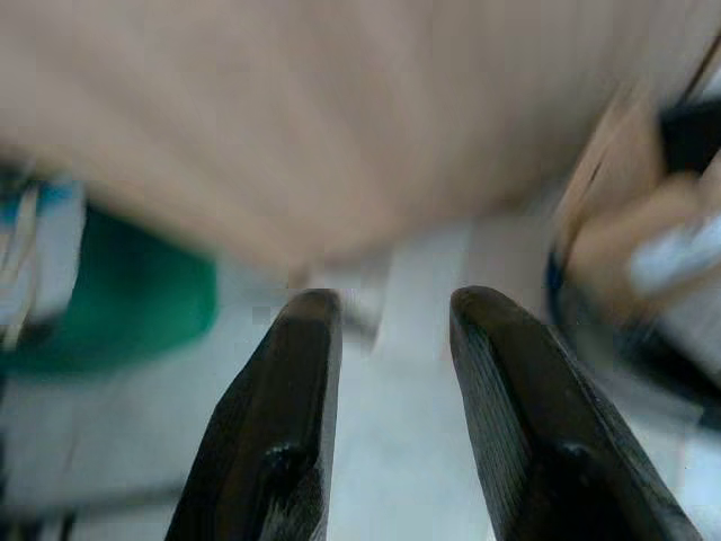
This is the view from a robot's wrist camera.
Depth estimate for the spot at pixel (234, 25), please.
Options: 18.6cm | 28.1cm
28.1cm
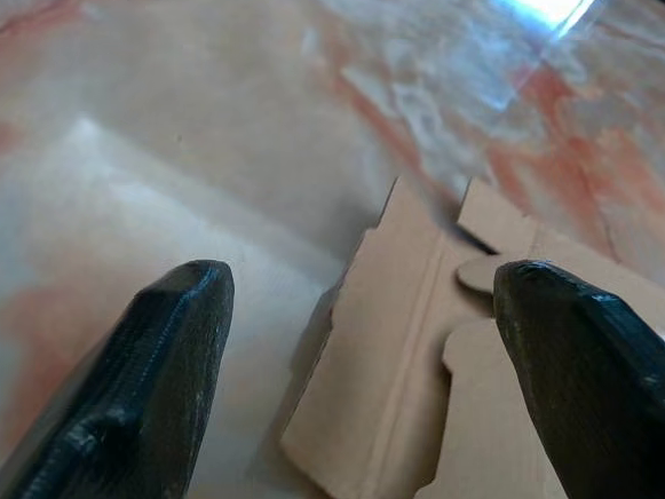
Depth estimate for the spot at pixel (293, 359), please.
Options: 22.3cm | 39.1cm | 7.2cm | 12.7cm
12.7cm
